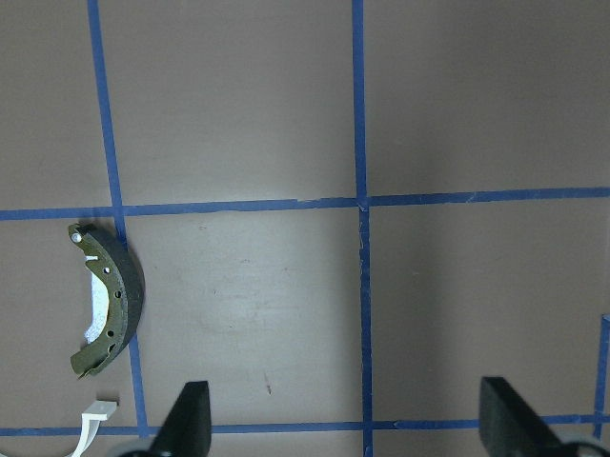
Input: Estimate the camera's range to the spot at [260, 350]. Use a full sentence.
Output: Looking through the camera, the spot at [260, 350] is about 45.4 cm away.
Input: please estimate depth for the spot at [450, 368]
Use a full sentence.
Output: The distance from the camera to the spot at [450, 368] is 45.2 cm.
Input: What's the depth of the spot at [416, 369] in this frame? Use a full sentence.
Output: The camera is separated from the spot at [416, 369] by 45.3 cm.
Input: If I'm looking through this camera, how far away is the spot at [580, 370]? Tell me briefly.
Output: The camera depth at the spot at [580, 370] is 45.0 cm.
Input: What's the length of the vector from the spot at [450, 368] to the spot at [416, 369]? Use a full sentence.
Output: Measured point to point, the spot at [450, 368] and the spot at [416, 369] are 3.5 cm apart.
